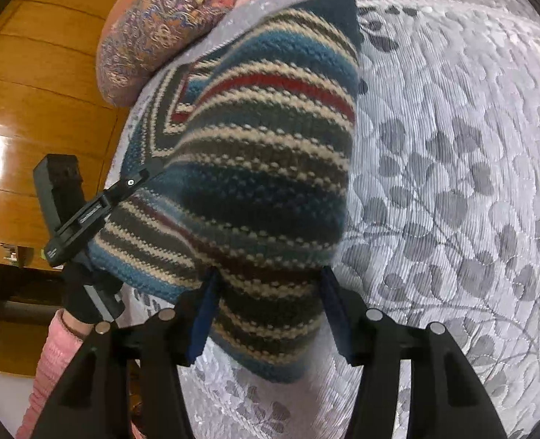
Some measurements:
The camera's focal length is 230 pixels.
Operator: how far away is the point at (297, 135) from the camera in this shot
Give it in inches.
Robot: About 4 inches.
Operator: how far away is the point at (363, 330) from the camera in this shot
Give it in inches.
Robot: About 3 inches.
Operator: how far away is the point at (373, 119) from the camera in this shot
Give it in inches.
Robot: About 6 inches.
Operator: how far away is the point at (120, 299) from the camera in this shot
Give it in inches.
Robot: About 9 inches.
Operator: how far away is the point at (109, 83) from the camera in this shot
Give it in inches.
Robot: About 19 inches.
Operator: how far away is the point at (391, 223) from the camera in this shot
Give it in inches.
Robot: About 5 inches.
